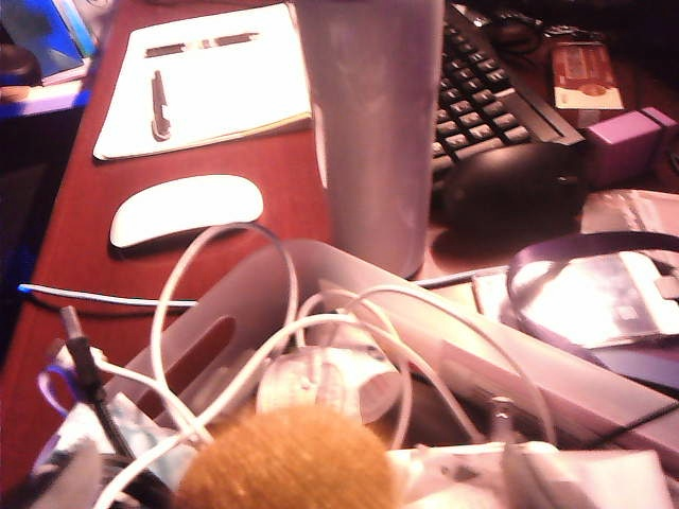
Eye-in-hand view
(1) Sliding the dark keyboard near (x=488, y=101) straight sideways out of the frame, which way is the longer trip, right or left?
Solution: left
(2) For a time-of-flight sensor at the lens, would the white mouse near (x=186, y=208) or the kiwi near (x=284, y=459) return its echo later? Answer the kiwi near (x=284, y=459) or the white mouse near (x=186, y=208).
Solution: the white mouse
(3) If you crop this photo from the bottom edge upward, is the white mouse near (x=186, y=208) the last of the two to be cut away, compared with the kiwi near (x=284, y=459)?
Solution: yes
